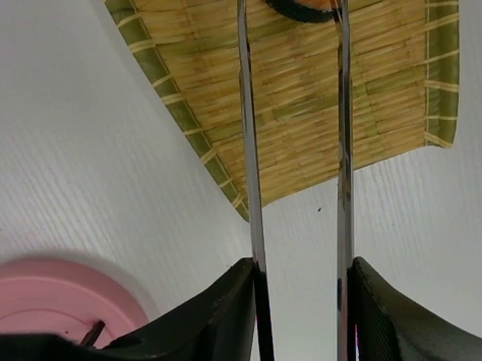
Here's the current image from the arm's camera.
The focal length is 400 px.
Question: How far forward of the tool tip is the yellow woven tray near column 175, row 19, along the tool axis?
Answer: 0.113m

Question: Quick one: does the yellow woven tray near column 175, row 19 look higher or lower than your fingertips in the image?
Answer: higher

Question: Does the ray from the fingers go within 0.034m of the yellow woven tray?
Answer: no

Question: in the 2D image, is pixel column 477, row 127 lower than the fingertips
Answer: no

